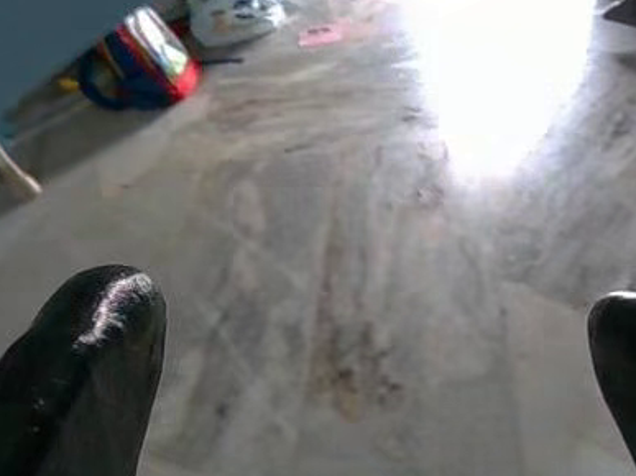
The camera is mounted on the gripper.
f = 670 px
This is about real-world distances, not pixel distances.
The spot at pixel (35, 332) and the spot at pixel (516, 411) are 35.5 inches apart.
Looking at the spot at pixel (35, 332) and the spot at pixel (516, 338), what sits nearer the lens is the spot at pixel (35, 332).
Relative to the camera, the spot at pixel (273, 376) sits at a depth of 39.5 inches.
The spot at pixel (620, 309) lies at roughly 3.7 inches from the camera.
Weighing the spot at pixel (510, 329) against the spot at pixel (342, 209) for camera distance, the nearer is the spot at pixel (510, 329).
